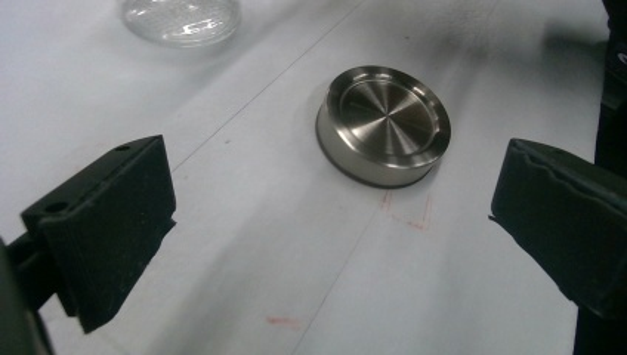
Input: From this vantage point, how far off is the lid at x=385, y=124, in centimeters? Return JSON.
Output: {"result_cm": 17}
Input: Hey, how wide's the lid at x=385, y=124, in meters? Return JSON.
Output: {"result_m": 0.07}
